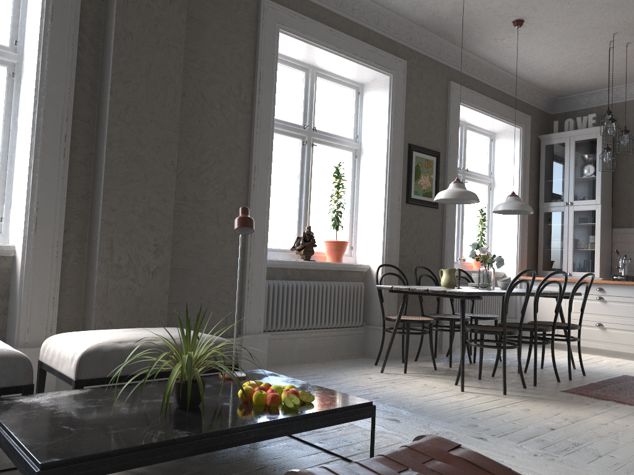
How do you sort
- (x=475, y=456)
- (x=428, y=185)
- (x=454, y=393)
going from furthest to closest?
1. (x=428, y=185)
2. (x=454, y=393)
3. (x=475, y=456)

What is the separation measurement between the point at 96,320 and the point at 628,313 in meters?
5.34

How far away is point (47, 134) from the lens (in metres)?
3.29

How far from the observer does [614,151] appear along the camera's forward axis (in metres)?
7.03

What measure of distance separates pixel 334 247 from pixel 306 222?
0.35 m

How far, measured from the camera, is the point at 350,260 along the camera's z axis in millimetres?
5525

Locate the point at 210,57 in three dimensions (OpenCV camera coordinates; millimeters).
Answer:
(-964, -1335, 4071)

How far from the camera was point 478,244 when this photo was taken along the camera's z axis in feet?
15.3

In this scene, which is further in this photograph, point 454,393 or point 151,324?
point 454,393

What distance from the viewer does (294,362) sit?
4813 millimetres

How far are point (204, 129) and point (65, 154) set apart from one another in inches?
39.5

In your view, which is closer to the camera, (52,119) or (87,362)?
(87,362)

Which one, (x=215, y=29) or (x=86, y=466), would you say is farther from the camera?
(x=215, y=29)

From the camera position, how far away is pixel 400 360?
5218mm

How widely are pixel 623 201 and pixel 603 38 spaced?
89.0 inches

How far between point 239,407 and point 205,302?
1.97 meters

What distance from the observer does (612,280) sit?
6.55 m

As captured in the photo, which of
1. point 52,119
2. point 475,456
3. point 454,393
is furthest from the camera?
point 454,393

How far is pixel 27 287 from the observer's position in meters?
3.21

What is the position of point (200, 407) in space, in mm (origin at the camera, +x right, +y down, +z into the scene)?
(-541, 657, 2121)

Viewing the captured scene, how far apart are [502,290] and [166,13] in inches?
134

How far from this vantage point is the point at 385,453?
147cm

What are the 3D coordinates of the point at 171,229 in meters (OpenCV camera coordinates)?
(-1.12, -0.05, 3.64)
